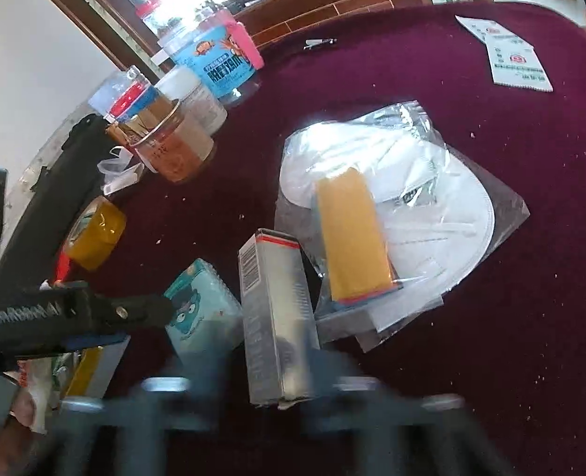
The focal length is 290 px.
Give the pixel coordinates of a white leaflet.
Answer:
[516, 55]

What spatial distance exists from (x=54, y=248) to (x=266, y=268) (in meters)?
1.279

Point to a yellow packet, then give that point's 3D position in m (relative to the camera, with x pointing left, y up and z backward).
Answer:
(352, 242), at (-0.031, -0.002, -0.149)

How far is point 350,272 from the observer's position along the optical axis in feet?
0.469

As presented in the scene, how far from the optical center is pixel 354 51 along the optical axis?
1.169 ft

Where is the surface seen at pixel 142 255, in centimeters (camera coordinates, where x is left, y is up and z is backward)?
(17.0, -1.9, -29.8)

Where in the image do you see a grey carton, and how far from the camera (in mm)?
(277, 318), 132 mm

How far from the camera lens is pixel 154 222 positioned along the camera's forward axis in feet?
1.080

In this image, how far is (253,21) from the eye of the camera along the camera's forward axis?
0.901 metres

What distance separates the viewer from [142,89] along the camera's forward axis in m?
0.267

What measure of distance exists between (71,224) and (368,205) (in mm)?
1324

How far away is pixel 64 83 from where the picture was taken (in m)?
1.035

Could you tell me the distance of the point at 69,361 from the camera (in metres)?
0.184

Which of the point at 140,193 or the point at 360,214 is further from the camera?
the point at 140,193

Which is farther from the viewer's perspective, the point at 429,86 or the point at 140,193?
the point at 140,193

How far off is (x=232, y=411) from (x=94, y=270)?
0.331m

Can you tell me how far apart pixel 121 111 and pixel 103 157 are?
1.175 m

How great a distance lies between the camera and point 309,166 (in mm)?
234

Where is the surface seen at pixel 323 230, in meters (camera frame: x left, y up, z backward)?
(-0.017, 0.004, -0.163)

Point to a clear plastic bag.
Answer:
(451, 200)

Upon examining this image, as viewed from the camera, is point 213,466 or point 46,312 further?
point 213,466
